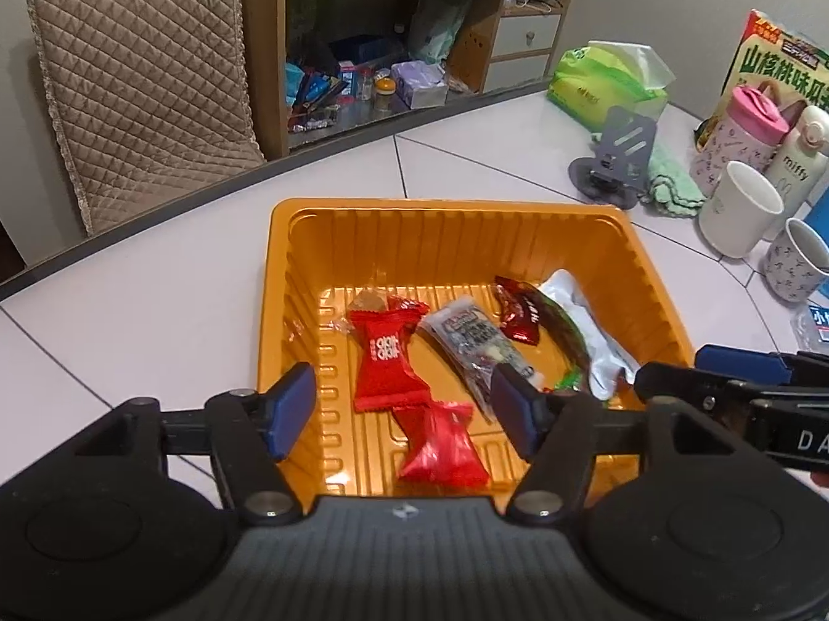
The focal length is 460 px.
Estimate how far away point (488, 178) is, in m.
0.461
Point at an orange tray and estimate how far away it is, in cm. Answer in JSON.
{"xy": [434, 252], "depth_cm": 34.0}
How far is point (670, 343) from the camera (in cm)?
27.5
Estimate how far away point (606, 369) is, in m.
0.293
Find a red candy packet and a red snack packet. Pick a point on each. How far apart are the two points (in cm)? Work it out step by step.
Red candy packet: pixel (441, 455), depth ≈ 23.7 cm
Red snack packet: pixel (386, 377), depth ≈ 28.1 cm
Offset in the image plane ≈ 4.7 cm
Depth offset = 28.1 - 23.7 = 4.4 cm
Straight-line distance = √(offset in the image plane² + depth offset²) = √(4.7² + 4.4²) = 6.4 cm
